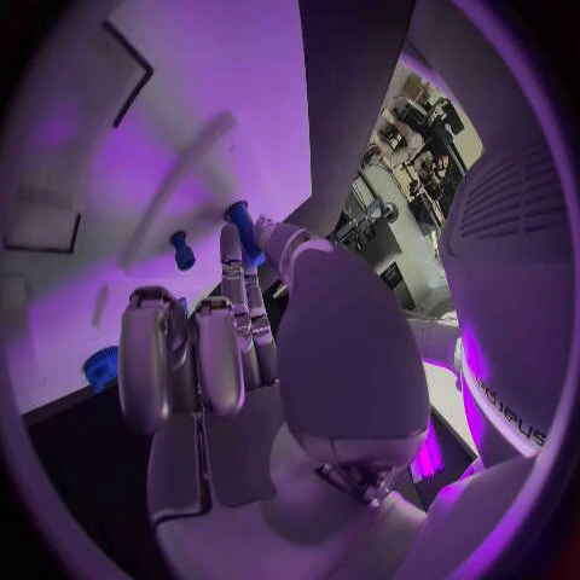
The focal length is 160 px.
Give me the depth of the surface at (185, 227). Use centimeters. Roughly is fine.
10 cm
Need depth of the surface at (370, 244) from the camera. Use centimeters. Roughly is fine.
133 cm
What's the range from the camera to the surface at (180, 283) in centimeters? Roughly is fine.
16 cm
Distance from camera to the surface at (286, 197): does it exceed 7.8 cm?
Yes
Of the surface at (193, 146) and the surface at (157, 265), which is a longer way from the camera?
The surface at (157, 265)
